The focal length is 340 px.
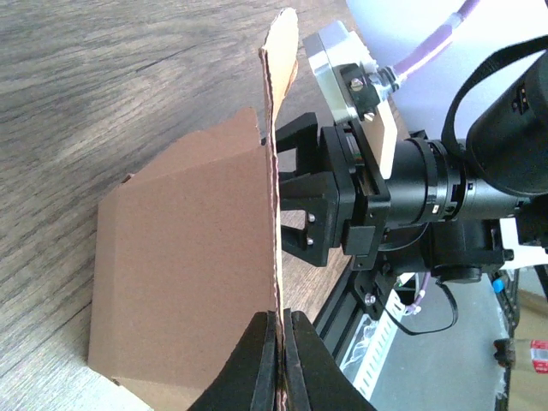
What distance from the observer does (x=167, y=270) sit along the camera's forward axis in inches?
6.41

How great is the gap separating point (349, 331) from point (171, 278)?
30.1 cm

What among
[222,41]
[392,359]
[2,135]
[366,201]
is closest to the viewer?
[366,201]

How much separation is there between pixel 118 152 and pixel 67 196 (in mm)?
50

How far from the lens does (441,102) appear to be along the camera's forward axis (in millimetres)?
615

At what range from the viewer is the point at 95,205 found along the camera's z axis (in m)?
0.239

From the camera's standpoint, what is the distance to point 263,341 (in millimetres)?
73

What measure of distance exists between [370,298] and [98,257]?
12.57 inches

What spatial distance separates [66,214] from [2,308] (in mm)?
65

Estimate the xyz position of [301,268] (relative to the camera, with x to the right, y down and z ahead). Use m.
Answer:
(0.027, 0.066, 0.370)

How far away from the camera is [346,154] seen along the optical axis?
0.201m

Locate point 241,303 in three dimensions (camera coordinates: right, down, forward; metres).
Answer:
(-0.014, 0.037, 0.132)

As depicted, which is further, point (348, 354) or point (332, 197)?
point (348, 354)

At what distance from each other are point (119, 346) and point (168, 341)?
0.051 metres

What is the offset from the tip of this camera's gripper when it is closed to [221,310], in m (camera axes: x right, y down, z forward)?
(-0.024, 0.007, 0.042)

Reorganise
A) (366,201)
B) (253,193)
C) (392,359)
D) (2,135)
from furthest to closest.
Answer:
(392,359)
(2,135)
(366,201)
(253,193)

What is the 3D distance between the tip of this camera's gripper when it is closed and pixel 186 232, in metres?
0.080

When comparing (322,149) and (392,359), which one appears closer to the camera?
(322,149)

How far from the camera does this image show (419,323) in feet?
1.710

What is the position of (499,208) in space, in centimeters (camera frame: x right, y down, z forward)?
(14.4, 0.0, 21.6)

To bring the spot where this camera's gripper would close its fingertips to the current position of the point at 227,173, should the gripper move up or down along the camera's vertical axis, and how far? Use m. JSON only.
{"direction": "up", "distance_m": 0.050}

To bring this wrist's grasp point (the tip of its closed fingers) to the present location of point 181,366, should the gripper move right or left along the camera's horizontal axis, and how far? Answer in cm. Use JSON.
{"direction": "left", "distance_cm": 4.3}

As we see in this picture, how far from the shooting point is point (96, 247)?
0.234 meters

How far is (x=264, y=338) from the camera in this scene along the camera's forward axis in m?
0.074

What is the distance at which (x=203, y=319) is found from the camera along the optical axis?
0.142 meters

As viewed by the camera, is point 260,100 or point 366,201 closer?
point 366,201

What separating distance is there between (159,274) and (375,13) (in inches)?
23.46
